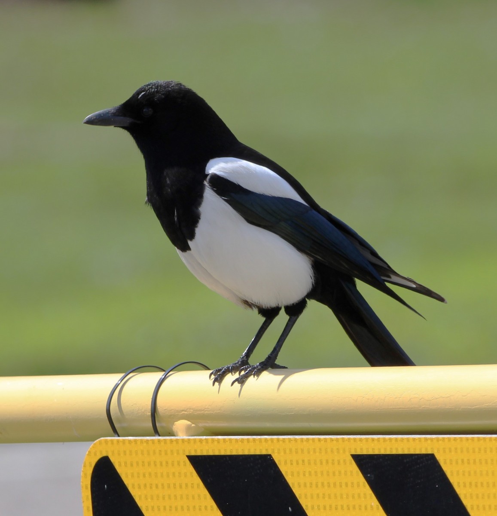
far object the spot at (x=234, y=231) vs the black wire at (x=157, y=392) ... spot at (x=234, y=231)
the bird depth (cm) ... 102
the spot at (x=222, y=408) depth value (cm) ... 79
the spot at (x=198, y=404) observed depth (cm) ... 80
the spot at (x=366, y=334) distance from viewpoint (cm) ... 105
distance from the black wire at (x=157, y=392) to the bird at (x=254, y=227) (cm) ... 26
